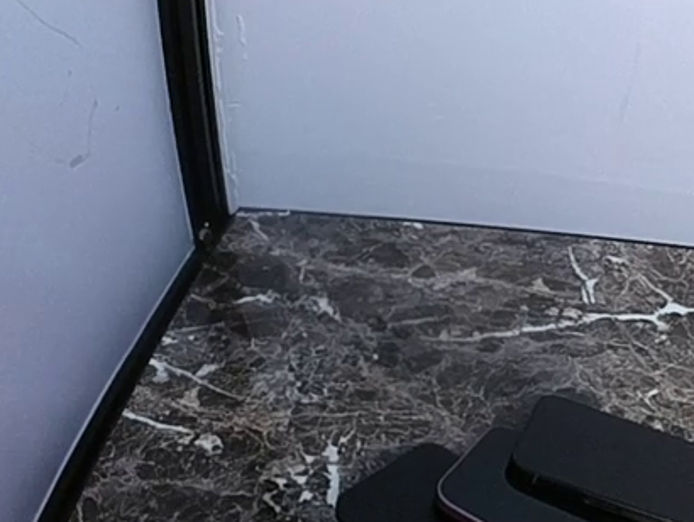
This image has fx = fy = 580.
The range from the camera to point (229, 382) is 0.34 m.
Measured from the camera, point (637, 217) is 0.47 m away.
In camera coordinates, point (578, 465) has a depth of 0.26 m.
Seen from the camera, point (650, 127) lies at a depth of 0.42 m.
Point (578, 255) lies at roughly 0.44 m from the camera.
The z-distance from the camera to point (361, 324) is 0.38 m.
